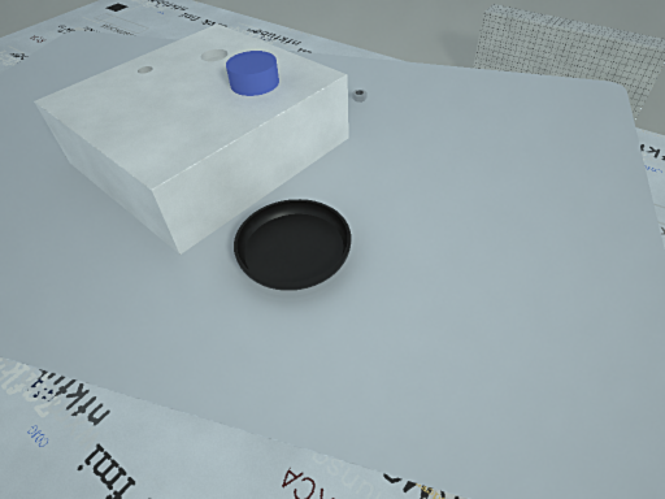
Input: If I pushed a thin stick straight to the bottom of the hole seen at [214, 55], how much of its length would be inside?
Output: 0.7 cm
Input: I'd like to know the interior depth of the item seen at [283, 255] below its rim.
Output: 1.0 cm
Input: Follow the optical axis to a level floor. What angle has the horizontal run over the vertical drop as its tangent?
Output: 42°
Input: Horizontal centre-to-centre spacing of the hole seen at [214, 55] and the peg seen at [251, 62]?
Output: 7.0 cm
